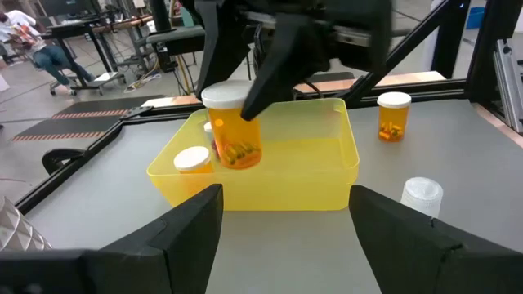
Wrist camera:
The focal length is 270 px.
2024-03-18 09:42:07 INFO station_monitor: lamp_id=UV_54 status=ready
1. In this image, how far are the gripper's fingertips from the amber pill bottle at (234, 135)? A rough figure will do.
10 cm in a straight line.
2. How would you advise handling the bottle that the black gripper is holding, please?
Grip it gently but firmly around its sides and keep it upright so that the contents don't spill if the cap comes loose.
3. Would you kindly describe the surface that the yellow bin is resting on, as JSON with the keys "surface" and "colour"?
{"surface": "tabletop", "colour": "grey"}
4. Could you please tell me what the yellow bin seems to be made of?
The yellow bin seems to be made of plastic.
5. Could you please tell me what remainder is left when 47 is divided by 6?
The remainder is 5, since 6 times 7 is 42.
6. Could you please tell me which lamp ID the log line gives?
The lamp ID is UV_54.
